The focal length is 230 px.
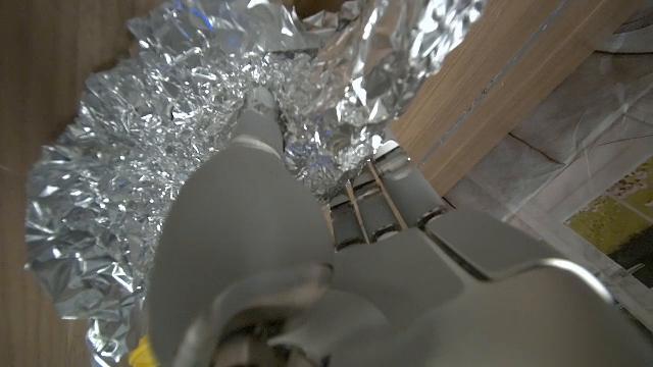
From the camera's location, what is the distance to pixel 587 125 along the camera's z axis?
421mm

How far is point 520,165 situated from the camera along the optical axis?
47.8 cm

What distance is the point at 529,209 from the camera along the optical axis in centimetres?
47.9
